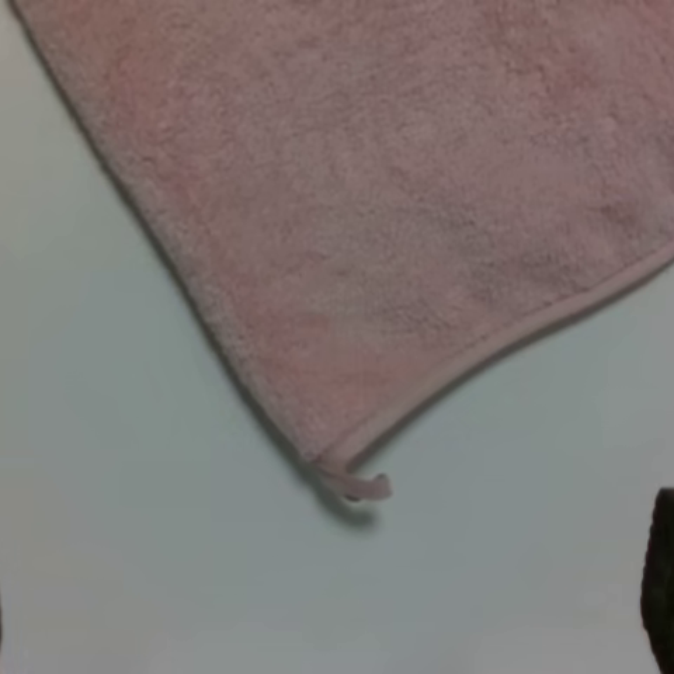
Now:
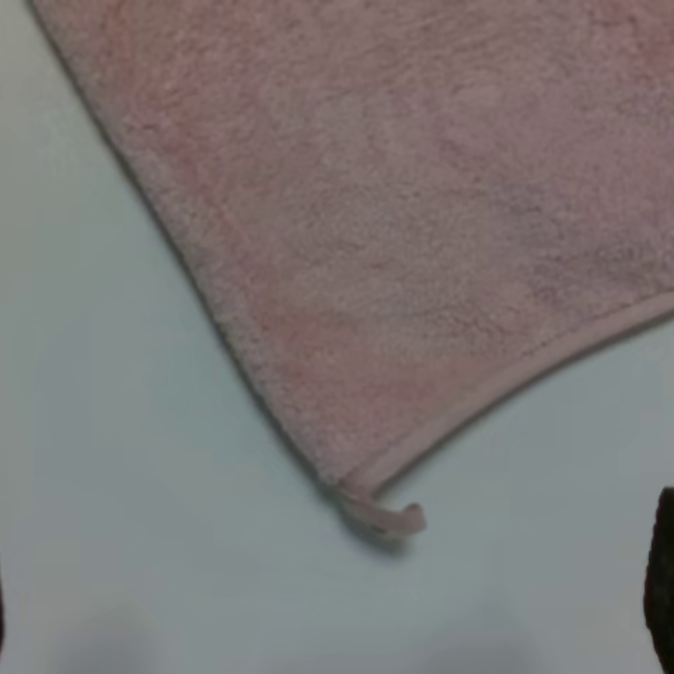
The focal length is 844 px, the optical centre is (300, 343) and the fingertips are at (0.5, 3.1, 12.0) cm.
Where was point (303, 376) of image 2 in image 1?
[284, 367]
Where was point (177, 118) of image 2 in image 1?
[171, 152]
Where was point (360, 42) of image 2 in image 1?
[319, 89]
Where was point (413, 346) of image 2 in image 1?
[374, 340]
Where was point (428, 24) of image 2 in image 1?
[375, 74]
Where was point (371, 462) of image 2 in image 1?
[343, 439]
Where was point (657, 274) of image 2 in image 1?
[573, 276]
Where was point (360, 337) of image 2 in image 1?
[329, 333]
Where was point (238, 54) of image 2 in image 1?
[219, 99]
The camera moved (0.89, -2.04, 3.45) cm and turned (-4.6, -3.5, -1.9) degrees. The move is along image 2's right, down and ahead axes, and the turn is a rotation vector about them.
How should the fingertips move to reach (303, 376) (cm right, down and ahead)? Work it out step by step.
In image 1: (284, 367)
Lens distortion: small
Corrected for the turn = (284, 367) rotated by (4.6, 3.5, 1.9) degrees = (336, 299)
Parallax in y = 299 - 376 = -77 px
Pixels from centre = 299 - 343 = -44 px
Depth = (focal length × move down - pixels from centre × move ahead) / parallax = (844 × (-2.04) - (-44) × 3.45) / (-77) = (-1721.76 - (-151.8)) / (-77) = -1569.96 / (-77) = 20.4 cm
Right of the camera = (x - centre x) × depth / focal length = (303 - 300) × 20.4 / 844 = 0.1 cm
Down from the camera = (y - centre y) × depth / focal length = (376 - 343) × 20.4 / 844 = 0.8 cm
Offset = (right, down, depth) - fingertips = (0.1, 0.8, 20.4) - (0.5, 3.1, 12.0) = (-0.4, -2.3, 8.4) cm
Would closing now pinch that exact spot? no
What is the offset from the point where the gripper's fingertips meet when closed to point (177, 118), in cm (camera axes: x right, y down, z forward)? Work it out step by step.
In image 1: (171, 152)
Lens distortion: small
Corrected for the turn = (171, 152) rotated by (4.6, 3.5, 1.9) degrees = (229, 78)
Parallax in x = 229 - 177 = 52 px
Pixels from centre = 229 - 300 = -71 px
Depth = (focal length × move right - pixels from centre × move ahead) / parallax = (844 × 0.89 - (-71) × 3.45) / 52 = (751.16 - (-244.95)) / 52 = 996.11 / 52 = 19.2 cm
Right of the camera = (x - centre x) × depth / focal length = (177 - 300) × 19.2 / 844 = -2.8 cm
Down from the camera = (y - centre y) × depth / focal length = (118 - 343) × 19.2 / 844 = -5.1 cm
Offset = (right, down, depth) - fingertips = (-2.8, -5.1, 19.2) - (0.5, 3.1, 12.0) = (-3.3, -8.2, 7.2) cm
Would closing now pinch that exact spot? no
